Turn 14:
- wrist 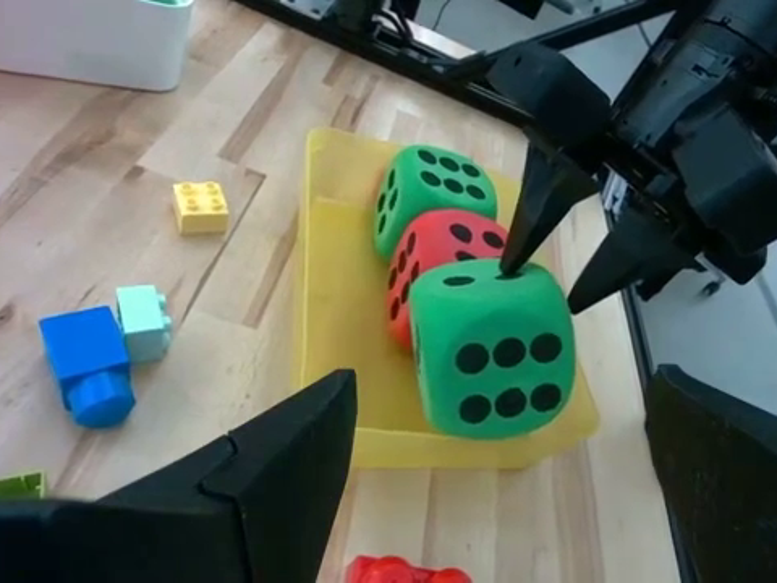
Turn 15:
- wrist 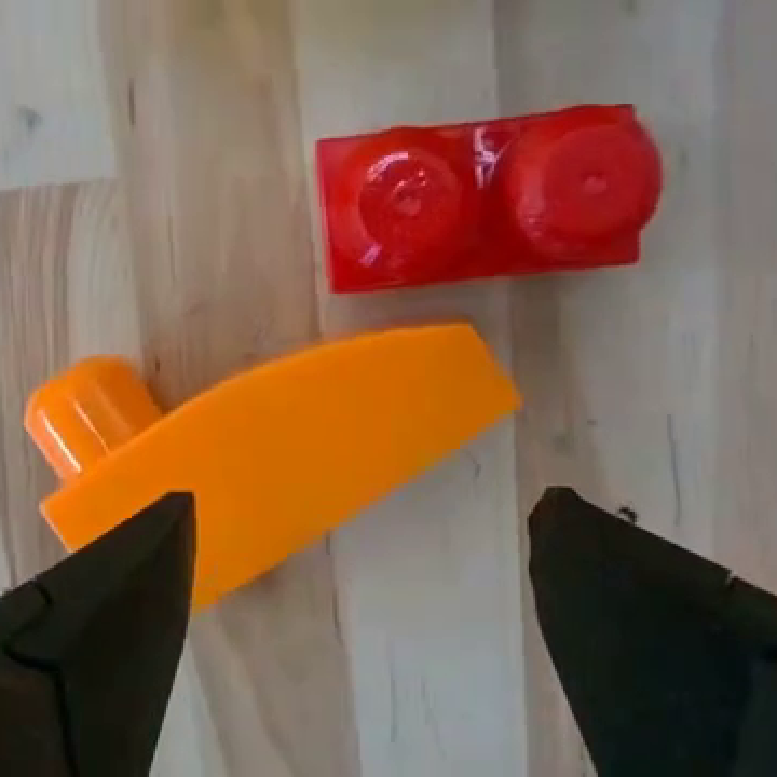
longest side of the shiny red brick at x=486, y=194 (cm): 6
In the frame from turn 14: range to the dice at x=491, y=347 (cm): 27
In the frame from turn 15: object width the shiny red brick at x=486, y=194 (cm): 3
